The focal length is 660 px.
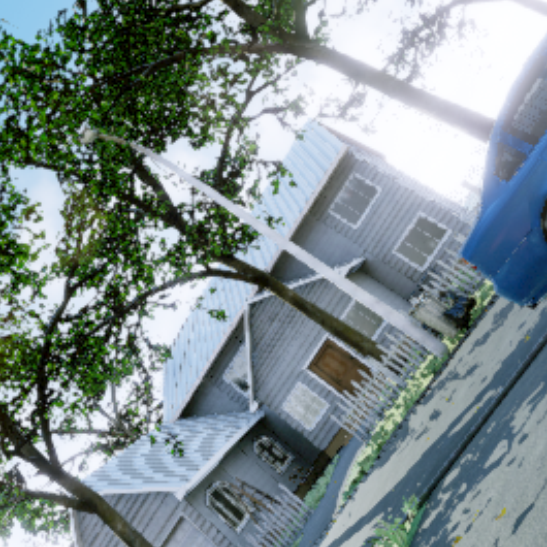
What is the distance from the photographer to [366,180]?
1111 inches

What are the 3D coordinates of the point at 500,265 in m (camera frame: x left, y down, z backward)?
(-1.83, -0.13, -6.10)

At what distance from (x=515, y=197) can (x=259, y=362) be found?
72.2 feet

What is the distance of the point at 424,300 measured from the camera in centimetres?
1478

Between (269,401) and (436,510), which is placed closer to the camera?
(436,510)

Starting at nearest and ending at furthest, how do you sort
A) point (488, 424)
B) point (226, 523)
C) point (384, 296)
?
point (488, 424)
point (226, 523)
point (384, 296)

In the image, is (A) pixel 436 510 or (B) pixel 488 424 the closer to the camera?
(A) pixel 436 510

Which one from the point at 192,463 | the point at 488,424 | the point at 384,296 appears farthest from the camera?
the point at 384,296

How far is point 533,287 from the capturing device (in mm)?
6098

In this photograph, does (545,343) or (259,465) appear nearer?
(545,343)

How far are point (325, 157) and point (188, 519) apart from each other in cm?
1497

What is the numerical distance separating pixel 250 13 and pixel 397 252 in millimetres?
14883

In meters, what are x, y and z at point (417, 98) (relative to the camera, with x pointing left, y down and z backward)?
(-3.05, -3.92, -14.91)

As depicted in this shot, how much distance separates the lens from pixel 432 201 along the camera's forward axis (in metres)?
29.0

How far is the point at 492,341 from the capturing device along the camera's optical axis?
10.2m

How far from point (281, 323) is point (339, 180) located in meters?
6.51

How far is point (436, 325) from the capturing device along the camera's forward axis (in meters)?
14.8

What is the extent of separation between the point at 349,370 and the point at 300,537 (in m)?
9.04

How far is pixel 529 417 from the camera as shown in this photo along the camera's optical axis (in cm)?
521

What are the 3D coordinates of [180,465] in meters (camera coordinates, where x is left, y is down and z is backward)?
(3.57, 6.76, -25.06)

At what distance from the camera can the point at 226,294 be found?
32.7m

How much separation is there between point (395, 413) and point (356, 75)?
7.59 meters

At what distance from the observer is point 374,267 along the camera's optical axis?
2864cm
